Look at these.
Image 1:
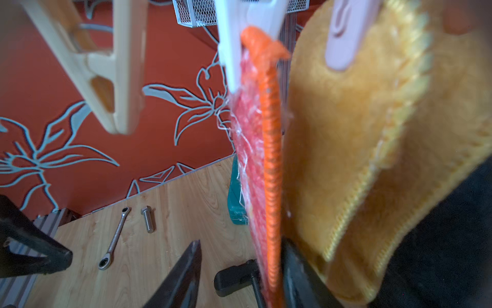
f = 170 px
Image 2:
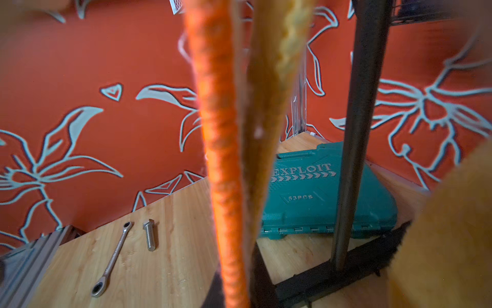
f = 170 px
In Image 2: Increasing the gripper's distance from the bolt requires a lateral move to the right.
